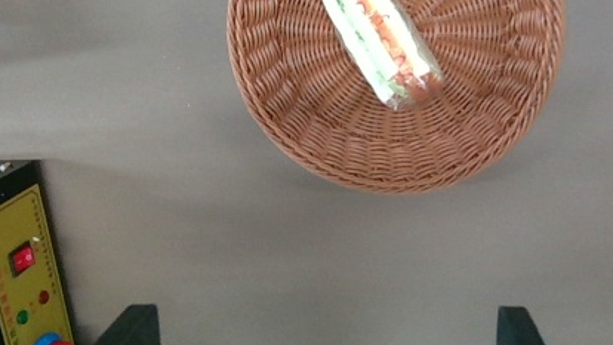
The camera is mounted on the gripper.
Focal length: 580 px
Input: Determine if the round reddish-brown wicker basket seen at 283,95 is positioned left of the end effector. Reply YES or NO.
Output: YES.
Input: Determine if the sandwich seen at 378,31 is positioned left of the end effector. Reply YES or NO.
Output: NO.
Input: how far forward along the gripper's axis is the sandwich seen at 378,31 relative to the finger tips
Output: Around 313 millimetres forward.
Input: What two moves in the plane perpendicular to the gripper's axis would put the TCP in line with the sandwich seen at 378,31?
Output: The gripper should go 16 millimetres right and 80 millimetres up.
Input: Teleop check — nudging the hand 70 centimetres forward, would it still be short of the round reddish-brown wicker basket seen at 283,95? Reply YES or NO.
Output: NO.
